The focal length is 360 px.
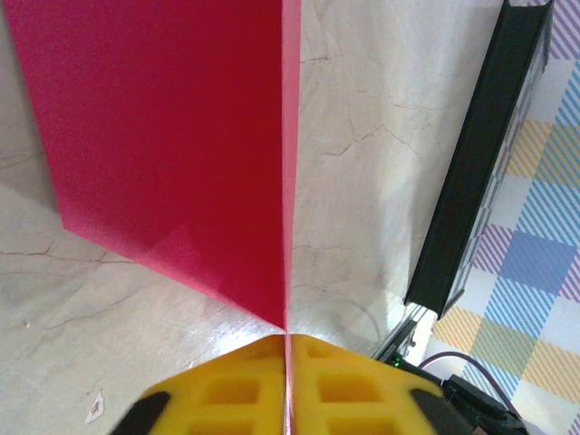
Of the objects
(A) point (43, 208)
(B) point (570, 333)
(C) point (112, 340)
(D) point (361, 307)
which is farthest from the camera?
(B) point (570, 333)

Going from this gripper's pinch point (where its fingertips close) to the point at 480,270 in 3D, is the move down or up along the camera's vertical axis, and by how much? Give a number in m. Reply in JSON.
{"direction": "down", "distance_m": 0.059}

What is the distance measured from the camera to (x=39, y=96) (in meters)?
0.07

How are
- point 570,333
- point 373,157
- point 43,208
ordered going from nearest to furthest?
1. point 43,208
2. point 373,157
3. point 570,333

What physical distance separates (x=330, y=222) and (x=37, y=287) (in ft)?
0.49

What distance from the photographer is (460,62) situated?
1.042ft

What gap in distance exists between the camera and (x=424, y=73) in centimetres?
25.7

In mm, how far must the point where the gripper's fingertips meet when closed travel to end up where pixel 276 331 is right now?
109

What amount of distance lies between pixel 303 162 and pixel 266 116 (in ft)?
0.35

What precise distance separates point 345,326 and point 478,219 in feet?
0.76

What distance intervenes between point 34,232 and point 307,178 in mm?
117

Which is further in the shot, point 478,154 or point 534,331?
point 534,331

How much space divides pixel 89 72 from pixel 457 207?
0.41m

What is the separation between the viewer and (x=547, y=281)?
57.9 cm

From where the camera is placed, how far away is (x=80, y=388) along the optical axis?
0.11 meters

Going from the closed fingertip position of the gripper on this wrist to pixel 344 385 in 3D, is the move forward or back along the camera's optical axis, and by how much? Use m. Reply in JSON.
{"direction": "back", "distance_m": 0.020}

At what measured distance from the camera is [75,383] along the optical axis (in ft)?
0.35

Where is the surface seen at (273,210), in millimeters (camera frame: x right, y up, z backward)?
(-2, 2, -68)

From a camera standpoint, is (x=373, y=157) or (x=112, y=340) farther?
(x=373, y=157)

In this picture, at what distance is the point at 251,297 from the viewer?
0.08m

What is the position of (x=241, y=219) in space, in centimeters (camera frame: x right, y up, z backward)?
(-0.9, 0.0, -7.2)

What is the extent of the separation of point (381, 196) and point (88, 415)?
0.22m

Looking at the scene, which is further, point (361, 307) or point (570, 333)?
point (570, 333)

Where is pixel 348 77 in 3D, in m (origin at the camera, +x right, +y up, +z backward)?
(0.032, 0.070, -0.176)

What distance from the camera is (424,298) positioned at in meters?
0.42

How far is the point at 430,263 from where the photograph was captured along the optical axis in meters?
0.41

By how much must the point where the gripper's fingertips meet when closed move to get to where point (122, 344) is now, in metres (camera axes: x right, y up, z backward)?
(-0.054, -0.007, -0.024)
